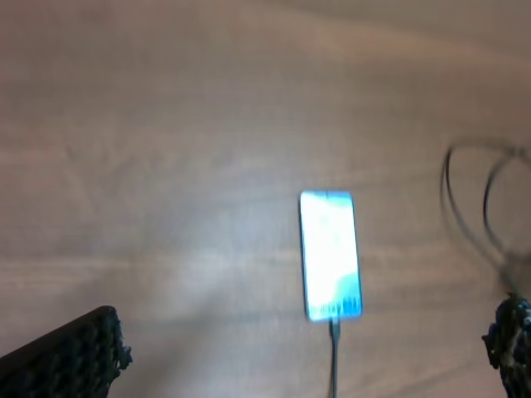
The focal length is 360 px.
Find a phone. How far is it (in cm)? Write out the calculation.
Position in the image: (330, 244)
Opposite edges: (327, 191), (334, 317)
Span in the image = sqrt((334 - 327)**2 + (317 - 191)**2) = 126 px
Physical span ~ 16.2 cm
Depth = focal length * physical span / span in the image = 360 * 16.2 / 126 = 46.3 cm
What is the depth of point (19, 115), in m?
0.395
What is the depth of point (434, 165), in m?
0.560
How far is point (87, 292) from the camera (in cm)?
37.9
